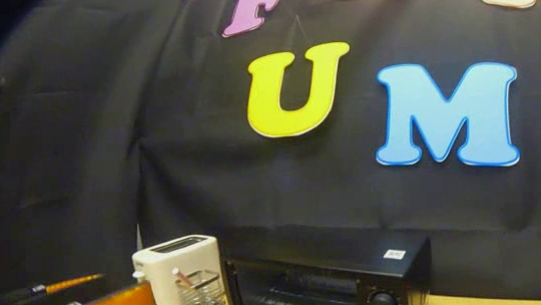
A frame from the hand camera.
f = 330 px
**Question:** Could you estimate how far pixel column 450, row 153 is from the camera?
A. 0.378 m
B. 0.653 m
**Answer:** B.

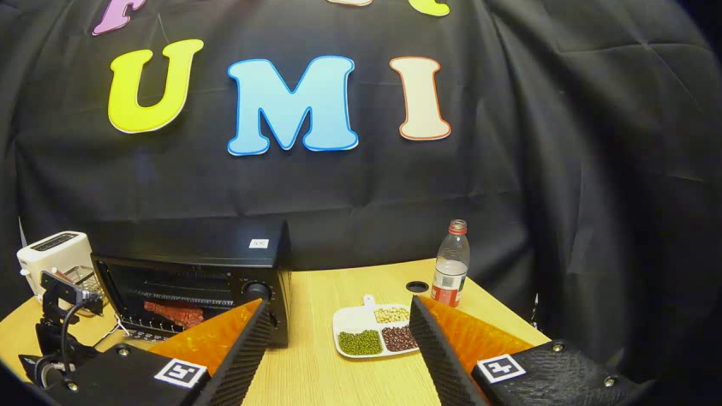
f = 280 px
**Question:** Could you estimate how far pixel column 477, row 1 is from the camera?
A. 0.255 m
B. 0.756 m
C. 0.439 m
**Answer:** B.

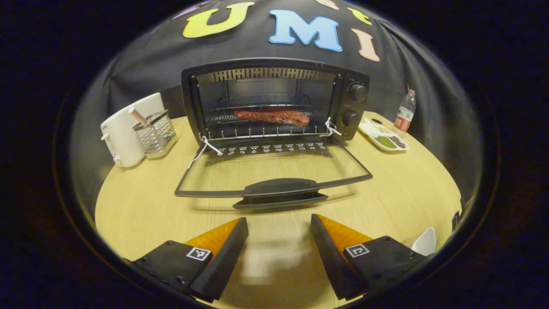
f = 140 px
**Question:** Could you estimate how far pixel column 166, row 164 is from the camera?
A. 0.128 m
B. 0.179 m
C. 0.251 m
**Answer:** C.

